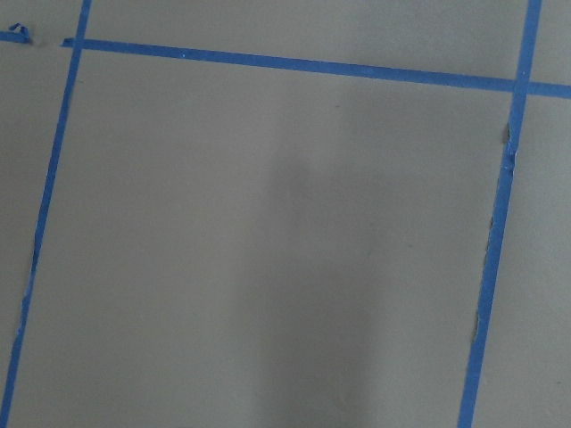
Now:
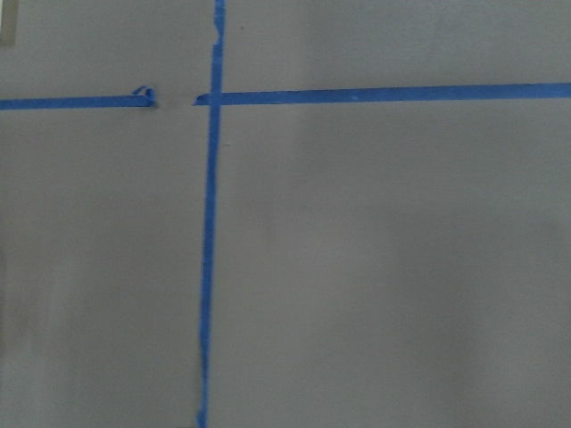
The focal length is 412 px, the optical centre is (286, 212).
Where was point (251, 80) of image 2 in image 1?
[108, 31]
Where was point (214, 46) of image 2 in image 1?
[84, 0]
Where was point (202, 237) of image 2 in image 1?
[50, 155]
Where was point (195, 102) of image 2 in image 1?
[62, 44]
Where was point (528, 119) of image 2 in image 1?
[306, 88]
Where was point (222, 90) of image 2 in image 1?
[85, 36]
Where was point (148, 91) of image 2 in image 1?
[22, 29]
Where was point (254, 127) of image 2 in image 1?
[104, 69]
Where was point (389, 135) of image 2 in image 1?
[204, 88]
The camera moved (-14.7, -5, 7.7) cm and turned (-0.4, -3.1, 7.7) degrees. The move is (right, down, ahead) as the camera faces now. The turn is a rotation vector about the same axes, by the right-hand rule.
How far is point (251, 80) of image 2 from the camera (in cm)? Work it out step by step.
Match in image 1: (108, 31)
Lens distortion: small
Without the rotation = (108, 31) rotated by (0.4, 3.1, -7.7) degrees = (111, 55)
Shift in x = 111 - 251 = -140 px
Pixels from centre = 111 - 286 = -175 px
Depth = (focal length * move right - pixels from centre * move ahead) / shift = (412 * (-14.7) - (-175) * 7.7) / (-140) = (-6056.4 - (-1347.5)) / (-140) = -4708.9 / (-140) = 33.6 cm
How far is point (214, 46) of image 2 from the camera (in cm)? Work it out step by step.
Match in image 1: (84, 0)
Lens distortion: small
Without the rotation = (84, 0) rotated by (0.4, 3.1, -7.7) degrees = (84, 29)
Shift in x = 84 - 214 = -130 px
Pixels from centre = 84 - 286 = -202 px
Depth = (focal length * move right - pixels from centre * move ahead) / shift = (412 * (-14.7) - (-202) * 7.7) / (-130) = (-6056.4 - (-1555.4)) / (-130) = -4501 / (-130) = 34.6 cm
